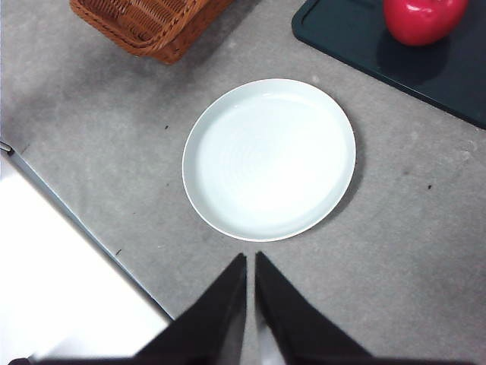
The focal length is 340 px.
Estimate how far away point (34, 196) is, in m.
0.441
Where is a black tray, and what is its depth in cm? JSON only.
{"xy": [443, 74], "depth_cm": 35.3}
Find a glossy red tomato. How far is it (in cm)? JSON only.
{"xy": [415, 22], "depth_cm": 33.0}
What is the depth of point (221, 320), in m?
0.078
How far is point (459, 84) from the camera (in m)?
0.345
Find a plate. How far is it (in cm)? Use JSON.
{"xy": [269, 159], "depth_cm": 37.3}
